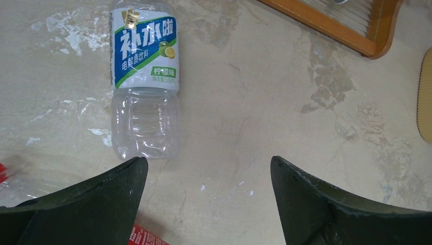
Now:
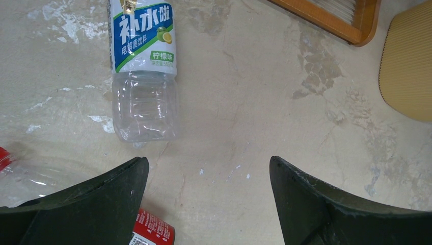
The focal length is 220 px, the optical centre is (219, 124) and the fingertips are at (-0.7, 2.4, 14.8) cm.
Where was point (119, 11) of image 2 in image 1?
[121, 25]
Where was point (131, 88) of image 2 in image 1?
[130, 104]
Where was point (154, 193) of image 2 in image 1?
[153, 209]
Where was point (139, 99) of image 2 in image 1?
[139, 116]
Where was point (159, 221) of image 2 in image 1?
[157, 240]
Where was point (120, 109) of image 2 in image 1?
[118, 126]
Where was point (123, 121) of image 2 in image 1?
[121, 139]
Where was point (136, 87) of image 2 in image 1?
[135, 103]
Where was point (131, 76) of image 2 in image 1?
[131, 92]
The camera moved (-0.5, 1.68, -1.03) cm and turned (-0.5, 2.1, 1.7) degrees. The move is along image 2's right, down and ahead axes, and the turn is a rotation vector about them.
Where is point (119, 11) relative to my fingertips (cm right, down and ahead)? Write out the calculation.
Match in image 1: (121, 25)
Lens distortion: small
Without the rotation = (121, 25) rotated by (0.5, -2.1, -1.7) degrees = (108, 24)
Parallax in y = 24 - 11 = 13 px
Pixels from centre = 24 - 124 = -100 px
Depth = (focal length · move down - pixels from centre · move ahead) / parallax = (220 · 1.68 - (-100) · (-1.03)) / 13 = (369.6 - 103) / 13 = 266.6 / 13 = 20.5 cm
Right of the camera ≈ -9.4 cm
Down from the camera ≈ -10.7 cm
From the fingertips = (right, down, depth) - fingertips = (-9.4, -10.7, 20.5) - (-0.7, 2.4, 14.8) = (-8.7, -13.1, 5.7) cm
Between the fingers? no
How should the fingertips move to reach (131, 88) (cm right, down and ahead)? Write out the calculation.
Match in image 1: (130, 104)
Lens distortion: small
Without the rotation = (130, 104) rotated by (0.5, -2.1, -1.7) degrees = (120, 105)
Parallax in y = 105 - 88 = 17 px
Pixels from centre = 105 - 124 = -19 px
Depth = (focal length · move down - pixels from centre · move ahead) / parallax = (220 · 1.68 - (-19) · (-1.03)) / 17 = (369.6 - 19.57) / 17 = 350.03 / 17 = 20.6 cm
Right of the camera = (x - centre x) · depth / focal length = (131 - 219) · 20.6 / 220 = -8.2 cm
Down from the camera = (y - centre y) · depth / focal length = (88 - 124) · 20.6 / 220 = -3.4 cm
From the fingertips = (right, down, depth) - fingertips = (-8.2, -3.4, 20.6) - (-0.7, 2.4, 14.8) = (-7.5, -5.8, 5.8) cm
Between the fingers? no
